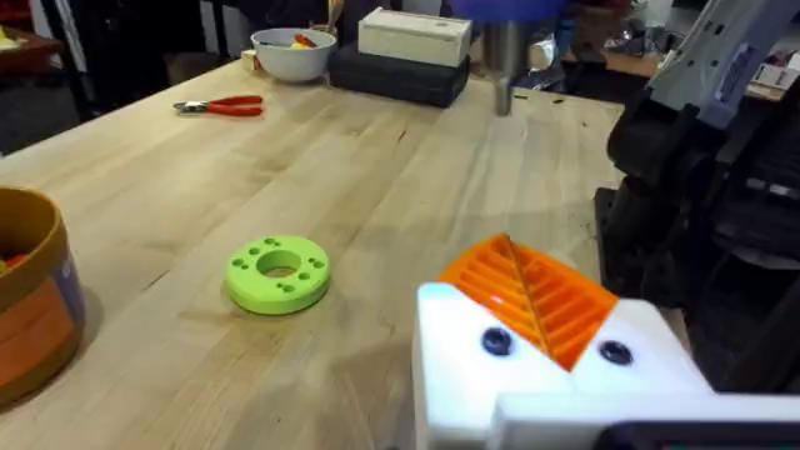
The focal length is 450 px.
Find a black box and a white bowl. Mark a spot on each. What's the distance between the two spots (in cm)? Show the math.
Black box: at (400, 78), depth ≈ 78.6 cm
White bowl: at (290, 51), depth ≈ 78.1 cm
Offset across the image ≈ 19.4 cm
Depth offset = 78.6 - 78.1 = 0.5 cm
Straight-line distance = sqrt(offset across the image^2 + depth offset^2) = sqrt(19.4^2 + 0.5^2) = 19.4 cm
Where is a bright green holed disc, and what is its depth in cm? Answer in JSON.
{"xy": [278, 271], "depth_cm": 41.3}
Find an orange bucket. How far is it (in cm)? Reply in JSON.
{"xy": [31, 300], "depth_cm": 27.4}
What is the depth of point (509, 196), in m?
0.560
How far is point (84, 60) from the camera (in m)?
2.469
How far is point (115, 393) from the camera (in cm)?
30.8
